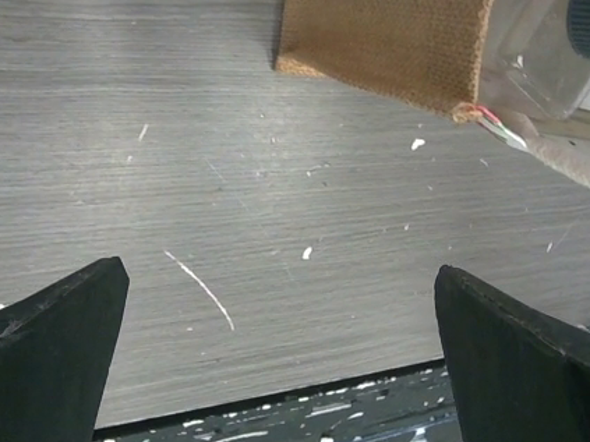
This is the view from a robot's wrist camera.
Prompt: Does pixel x=525, y=296 appear closer to the camera than pixel x=215, y=371 in this picture? (Y/N)
Response: N

Prompt: Depth to pixel x=190, y=287, please. I need it in m.
Response: 0.349 meters

Prompt: distance from camera to pixel x=137, y=315? I need it in m.
Response: 0.342 meters

Prompt: how far away is pixel x=215, y=371 from pixel x=190, y=287
I need it in m.
Response: 0.072 meters

